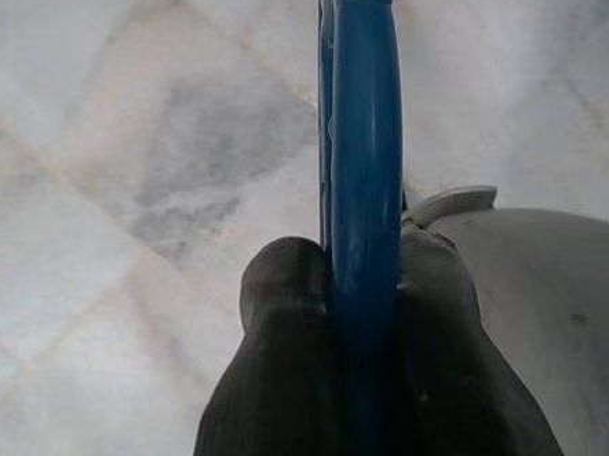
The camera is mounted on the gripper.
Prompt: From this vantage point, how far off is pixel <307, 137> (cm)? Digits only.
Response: 59.9

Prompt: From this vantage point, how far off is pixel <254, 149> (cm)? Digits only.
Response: 60.5

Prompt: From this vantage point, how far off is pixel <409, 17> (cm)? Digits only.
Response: 57.6

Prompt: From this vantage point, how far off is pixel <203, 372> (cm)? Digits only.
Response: 64.9

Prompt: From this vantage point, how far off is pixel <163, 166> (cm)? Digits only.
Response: 61.7

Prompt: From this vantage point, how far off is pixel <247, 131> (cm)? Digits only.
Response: 60.5

